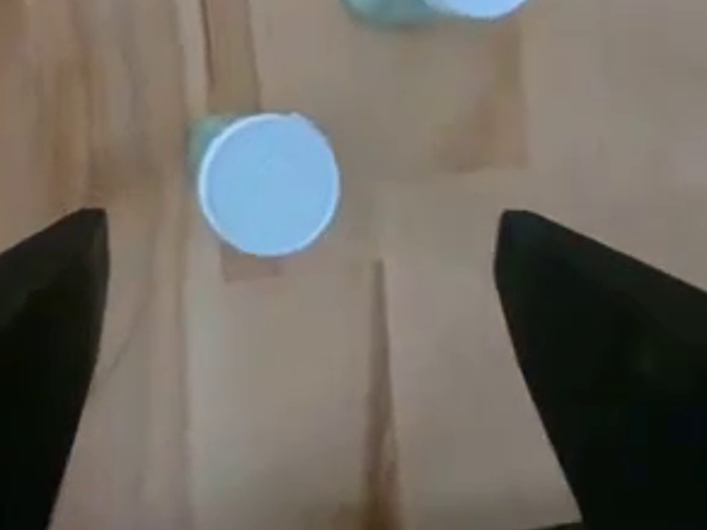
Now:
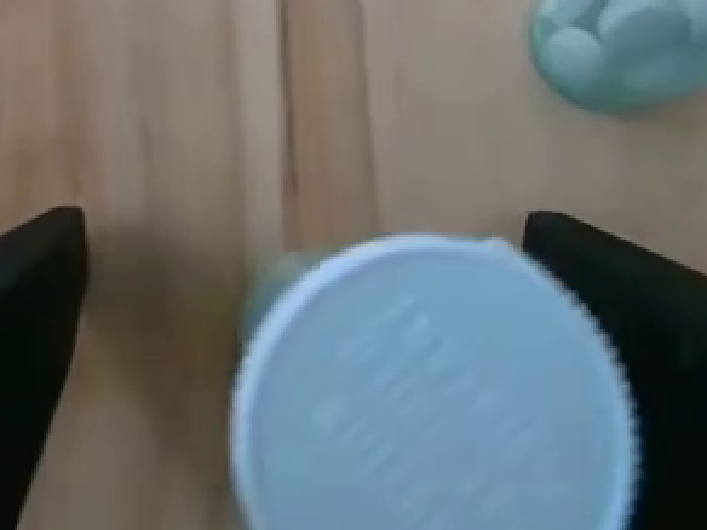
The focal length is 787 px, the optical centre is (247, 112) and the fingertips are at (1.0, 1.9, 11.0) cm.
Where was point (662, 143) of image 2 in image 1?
[415, 44]
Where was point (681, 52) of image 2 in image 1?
[413, 2]
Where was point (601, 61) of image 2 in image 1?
[375, 4]
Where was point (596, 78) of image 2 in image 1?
[374, 12]
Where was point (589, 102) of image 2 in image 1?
[375, 20]
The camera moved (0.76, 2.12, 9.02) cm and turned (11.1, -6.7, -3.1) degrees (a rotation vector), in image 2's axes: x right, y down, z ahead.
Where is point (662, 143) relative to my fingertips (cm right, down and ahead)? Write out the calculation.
Match in image 1: (415, 44)
Lens distortion: small
Without the rotation = (415, 44) rotated by (-11.1, 6.7, 3.1) degrees = (514, 209)
Shift in x = 514 - 662 = -148 px
Pixels from centre = 514 - 247 = 267 px
Depth = (focal length * move right - pixels from centre * move ahead) / shift = (787 * 0.76 - 267 * 9.02) / (-148) = (598.12 - 2408.34) / (-148) = -1810.22 / (-148) = 12.2 cm
Right of the camera = (x - centre x) * depth / focal length = (662 - 247) * 12.2 / 787 = 6.4 cm
Down from the camera = (y - centre y) * depth / focal length = (143 - 112) * 12.2 / 787 = 0.5 cm
From the fingertips = (right, down, depth) - fingertips = (6.4, 0.5, 12.2) - (1.0, 1.9, 11.0) = (5.4, -1.4, 1.2) cm
If I closed now, would that point be between the fingertips? no
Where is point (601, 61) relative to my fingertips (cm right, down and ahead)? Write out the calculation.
Match in image 1: (375, 4)
Lens distortion: small
Without the rotation = (375, 4) rotated by (-11.1, 6.7, 3.1) degrees = (472, 166)
Shift in x = 472 - 601 = -129 px
Pixels from centre = 472 - 247 = 225 px
Depth = (focal length * move right - pixels from centre * move ahead) / shift = (787 * 0.76 - 225 * 9.02) / (-129) = (598.12 - 2029.5) / (-129) = -1431.38 / (-129) = 11.1 cm
Right of the camera = (x - centre x) * depth / focal length = (601 - 247) * 11.1 / 787 = 5.0 cm
Down from the camera = (y - centre y) * depth / focal length = (61 - 112) * 11.1 / 787 = -0.7 cm
From the fingertips = (right, down, depth) - fingertips = (5.0, -0.7, 11.1) - (1.0, 1.9, 11.0) = (4.0, -2.6, 0.1) cm
If I closed now, would that point be between the fingertips? no
